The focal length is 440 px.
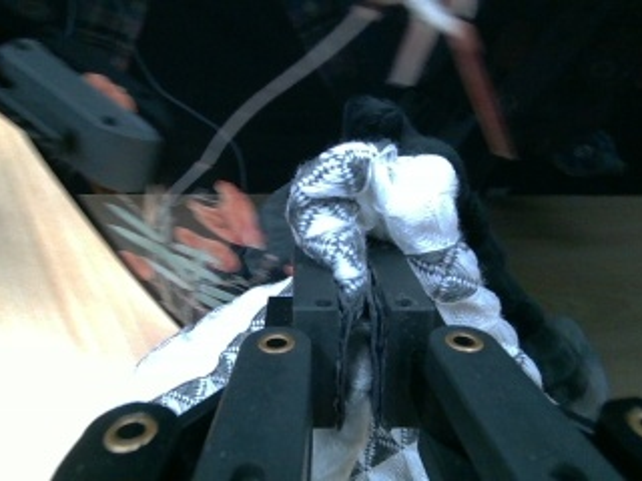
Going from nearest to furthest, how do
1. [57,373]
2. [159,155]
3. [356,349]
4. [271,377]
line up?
[271,377], [356,349], [159,155], [57,373]

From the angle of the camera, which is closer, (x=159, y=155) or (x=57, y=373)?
(x=159, y=155)

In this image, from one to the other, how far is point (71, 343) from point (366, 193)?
167 millimetres

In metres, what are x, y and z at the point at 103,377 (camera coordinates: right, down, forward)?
(-0.092, 0.058, 0.181)

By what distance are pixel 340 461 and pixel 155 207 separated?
0.089m

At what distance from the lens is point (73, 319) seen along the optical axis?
195 millimetres

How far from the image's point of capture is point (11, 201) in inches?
9.14

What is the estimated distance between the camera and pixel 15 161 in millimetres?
249

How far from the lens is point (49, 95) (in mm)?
100

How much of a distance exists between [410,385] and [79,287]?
0.182 metres

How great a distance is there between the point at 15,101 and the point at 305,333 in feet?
0.306

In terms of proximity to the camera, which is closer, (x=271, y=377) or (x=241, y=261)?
(x=271, y=377)

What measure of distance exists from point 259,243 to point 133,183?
3.9cm

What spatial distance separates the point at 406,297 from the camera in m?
0.077

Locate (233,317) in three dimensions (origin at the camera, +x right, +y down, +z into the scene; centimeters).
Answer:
(-2.0, 1.7, 9.8)

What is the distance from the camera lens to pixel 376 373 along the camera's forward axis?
82 millimetres

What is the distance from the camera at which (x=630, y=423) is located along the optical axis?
0.182 ft

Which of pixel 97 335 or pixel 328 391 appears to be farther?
pixel 97 335

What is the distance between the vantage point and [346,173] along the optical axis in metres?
0.082

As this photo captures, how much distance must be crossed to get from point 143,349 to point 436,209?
15.4cm

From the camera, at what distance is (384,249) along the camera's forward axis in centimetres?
9.4

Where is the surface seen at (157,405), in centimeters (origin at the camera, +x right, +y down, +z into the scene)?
(-2.2, 2.3, 5.9)

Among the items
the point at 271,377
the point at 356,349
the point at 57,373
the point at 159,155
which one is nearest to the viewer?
the point at 271,377
